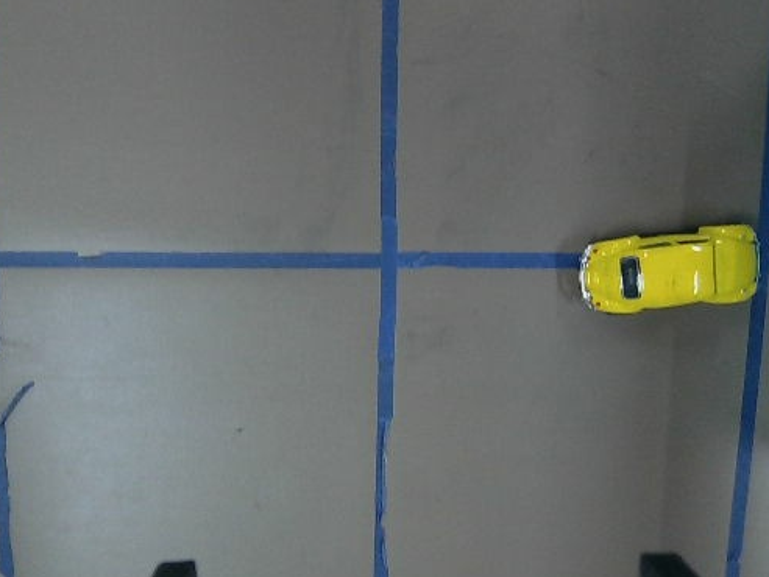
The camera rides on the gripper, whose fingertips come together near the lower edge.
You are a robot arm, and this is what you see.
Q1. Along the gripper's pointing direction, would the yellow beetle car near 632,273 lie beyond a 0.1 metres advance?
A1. yes

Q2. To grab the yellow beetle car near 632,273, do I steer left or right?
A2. I'd say right.

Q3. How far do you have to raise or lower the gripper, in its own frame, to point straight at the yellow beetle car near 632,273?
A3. It's 0.050 metres up.

